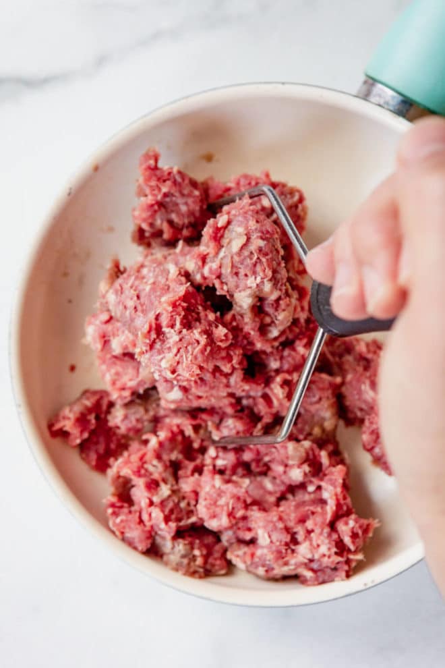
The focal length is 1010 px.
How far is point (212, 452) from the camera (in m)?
0.465
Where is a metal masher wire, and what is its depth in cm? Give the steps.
Location: (315, 343)
Edge pixels: (270, 187), (280, 442)
Apparent size = sqrt((280 - 270)**2 + (442 - 187)**2) = 255 px
Physical size ~ 10.9 cm
Distance from the camera = focal length * physical size / apparent size = 1010 * 10.9 / 255 = 43.2 cm
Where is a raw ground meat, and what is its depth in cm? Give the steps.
Location: (217, 385)
Edge pixels: (153, 149), (261, 574)
Apparent size = sqrt((261 - 153)**2 + (574 - 149)**2) = 439 px
Physical size ~ 19.6 cm
Distance from the camera = focal length * physical size / apparent size = 1010 * 19.6 / 439 = 45.1 cm
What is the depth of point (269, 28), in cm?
50.7
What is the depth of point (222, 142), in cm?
47.9
